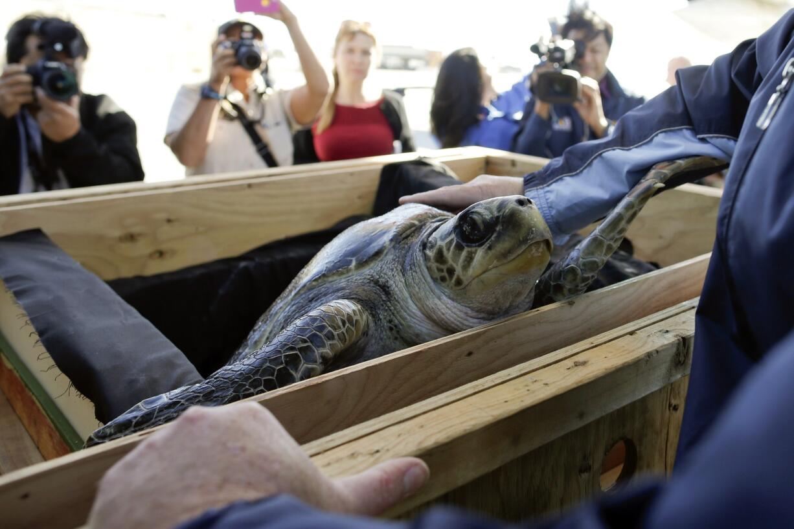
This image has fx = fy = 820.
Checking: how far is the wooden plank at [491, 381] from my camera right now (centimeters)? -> Somewhere near 81.2 centimeters.
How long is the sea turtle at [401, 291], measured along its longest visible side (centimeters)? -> That's around 88.7 centimeters.
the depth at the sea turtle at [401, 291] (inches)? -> Maybe 44.4 inches.
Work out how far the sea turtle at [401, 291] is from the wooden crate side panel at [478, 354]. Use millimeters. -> I get 244 millimeters.
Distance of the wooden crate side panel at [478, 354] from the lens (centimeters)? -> Approximately 90.6 centimeters.
